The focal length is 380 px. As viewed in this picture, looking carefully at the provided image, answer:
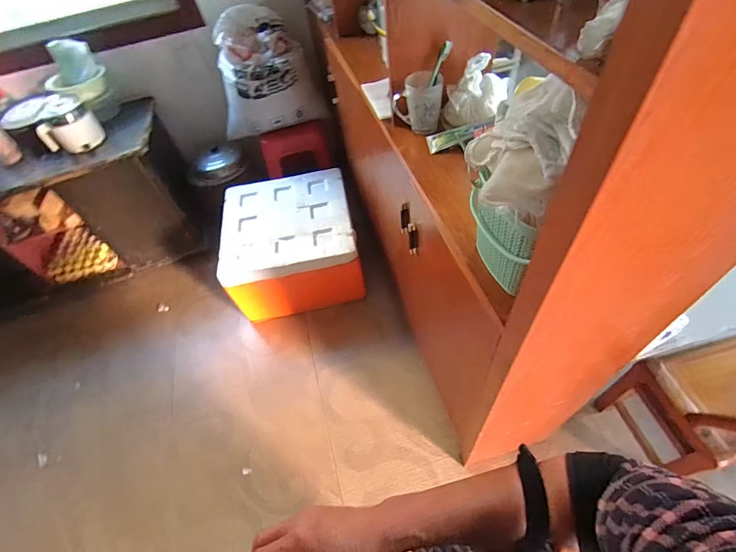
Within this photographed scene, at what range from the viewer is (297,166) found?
179.2 cm

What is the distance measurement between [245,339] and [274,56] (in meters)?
1.153

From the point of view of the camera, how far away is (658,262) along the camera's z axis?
1.494 feet

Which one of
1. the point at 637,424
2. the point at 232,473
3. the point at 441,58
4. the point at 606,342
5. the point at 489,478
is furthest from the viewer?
the point at 232,473

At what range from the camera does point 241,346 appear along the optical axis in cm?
164.2

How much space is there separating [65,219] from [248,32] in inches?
40.90

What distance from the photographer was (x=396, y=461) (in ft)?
4.226

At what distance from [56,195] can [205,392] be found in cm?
98.4

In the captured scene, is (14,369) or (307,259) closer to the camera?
(307,259)

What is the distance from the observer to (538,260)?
42.2 centimetres

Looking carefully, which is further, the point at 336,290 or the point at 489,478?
the point at 336,290

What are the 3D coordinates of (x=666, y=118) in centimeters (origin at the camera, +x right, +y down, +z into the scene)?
(20.6, -10.8, 25.9)

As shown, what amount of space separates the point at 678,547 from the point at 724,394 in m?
1.205

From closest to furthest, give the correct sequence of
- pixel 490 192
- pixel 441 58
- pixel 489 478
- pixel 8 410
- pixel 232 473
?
pixel 489 478, pixel 490 192, pixel 441 58, pixel 232 473, pixel 8 410

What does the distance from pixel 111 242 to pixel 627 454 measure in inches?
86.96

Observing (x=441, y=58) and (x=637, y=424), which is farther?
(x=637, y=424)

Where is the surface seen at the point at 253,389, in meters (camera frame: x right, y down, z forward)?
(-0.464, 0.462, 1.528)

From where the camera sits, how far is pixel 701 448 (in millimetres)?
918

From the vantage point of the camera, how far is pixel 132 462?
1339 mm

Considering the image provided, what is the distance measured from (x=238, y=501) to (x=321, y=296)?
796mm

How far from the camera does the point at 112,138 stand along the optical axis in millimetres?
1541

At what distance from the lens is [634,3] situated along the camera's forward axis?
22.8 centimetres

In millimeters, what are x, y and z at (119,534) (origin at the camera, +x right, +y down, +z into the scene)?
(-782, 813, 1182)
